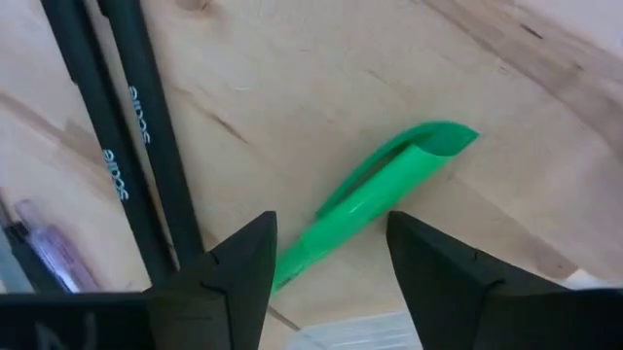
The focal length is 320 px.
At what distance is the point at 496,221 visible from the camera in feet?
0.31

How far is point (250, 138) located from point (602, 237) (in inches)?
4.24

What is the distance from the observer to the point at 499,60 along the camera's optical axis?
0.08 meters

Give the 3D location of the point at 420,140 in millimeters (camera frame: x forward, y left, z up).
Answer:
(89, -31, 10)

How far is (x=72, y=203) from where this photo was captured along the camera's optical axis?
110mm

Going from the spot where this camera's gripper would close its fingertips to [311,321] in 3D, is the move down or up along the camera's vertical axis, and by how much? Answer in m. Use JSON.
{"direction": "down", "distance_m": 0.034}

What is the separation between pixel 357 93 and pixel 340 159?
0.02m

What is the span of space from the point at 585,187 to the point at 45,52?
0.16m

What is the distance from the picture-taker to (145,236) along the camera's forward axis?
10.8cm

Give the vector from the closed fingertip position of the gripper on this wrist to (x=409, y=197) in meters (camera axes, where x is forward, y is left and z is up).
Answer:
(-0.014, -0.020, 0.012)

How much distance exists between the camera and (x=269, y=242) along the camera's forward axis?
0.289 feet

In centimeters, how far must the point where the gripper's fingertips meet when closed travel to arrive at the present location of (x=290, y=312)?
3.5

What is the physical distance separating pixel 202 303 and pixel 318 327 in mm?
78

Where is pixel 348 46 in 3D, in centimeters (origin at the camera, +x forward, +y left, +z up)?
(8.5, -1.0, 3.5)

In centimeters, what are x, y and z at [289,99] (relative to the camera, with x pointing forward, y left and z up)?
(9.1, 0.6, 2.2)

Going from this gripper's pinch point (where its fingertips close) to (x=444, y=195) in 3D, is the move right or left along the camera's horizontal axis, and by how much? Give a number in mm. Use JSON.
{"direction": "right", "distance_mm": 29}

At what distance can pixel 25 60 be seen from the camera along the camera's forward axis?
9.7 centimetres

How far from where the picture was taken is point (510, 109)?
8.5 centimetres

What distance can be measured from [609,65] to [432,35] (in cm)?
4.4

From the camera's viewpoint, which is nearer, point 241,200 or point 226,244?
point 226,244

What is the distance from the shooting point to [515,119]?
0.09 metres

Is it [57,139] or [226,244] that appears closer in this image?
[226,244]

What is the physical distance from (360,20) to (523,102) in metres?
0.05

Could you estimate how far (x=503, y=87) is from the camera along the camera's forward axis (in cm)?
8.3
